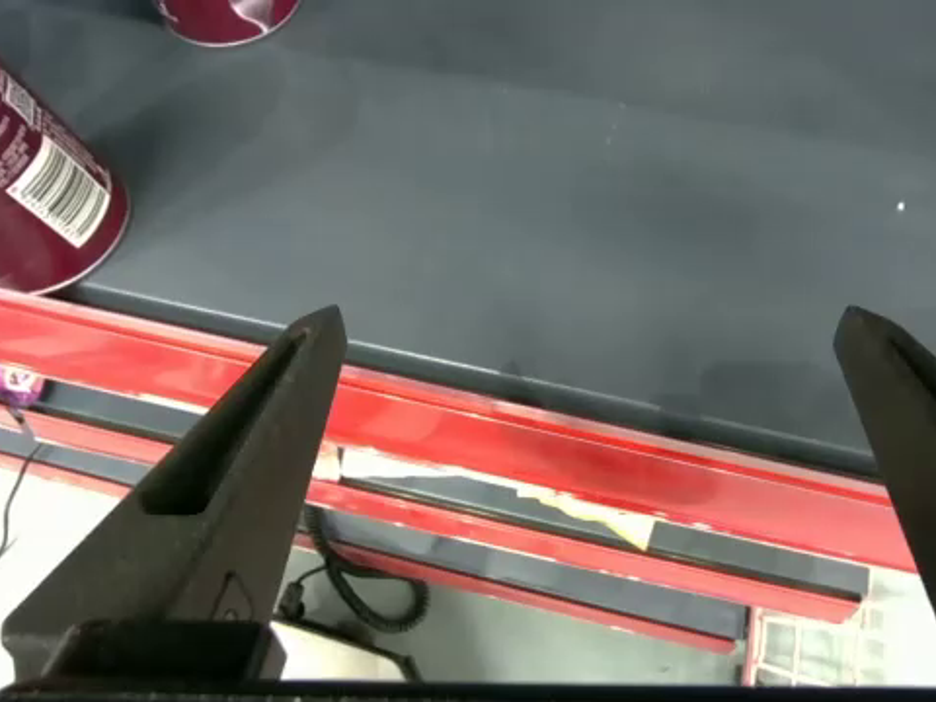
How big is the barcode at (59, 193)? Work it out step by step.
Real span ≈ 2.2 cm
Endpoints: (41, 217), (81, 167)
Span in pixels = √((81 − 41)² + (217 − 167)²) = 64 px
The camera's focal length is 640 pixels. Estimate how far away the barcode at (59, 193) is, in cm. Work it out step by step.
Depth = focal length × real span ÷ span in pixels = 640 × 2.2 ÷ 64 = 22.0 cm
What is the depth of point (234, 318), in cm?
23.5
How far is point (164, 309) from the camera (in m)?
0.24
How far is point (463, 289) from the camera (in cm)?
23.8
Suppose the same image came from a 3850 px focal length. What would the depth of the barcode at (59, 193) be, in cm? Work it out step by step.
Depth = focal length × real span ÷ span in pixels = 3850 × 2.2 ÷ 64 = 132.3 cm
